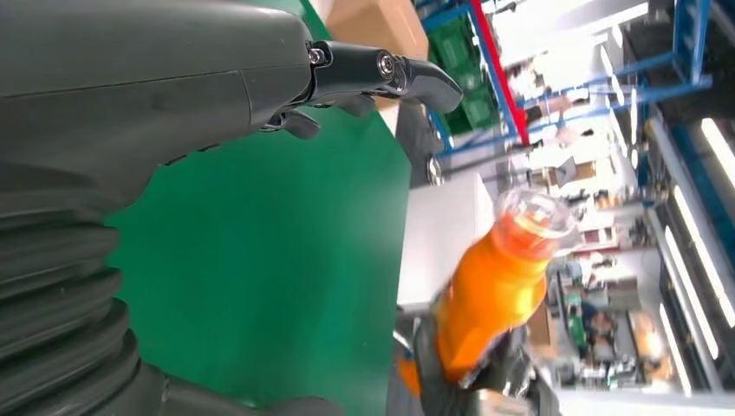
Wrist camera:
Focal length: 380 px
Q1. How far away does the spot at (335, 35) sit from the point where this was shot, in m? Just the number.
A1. 0.705

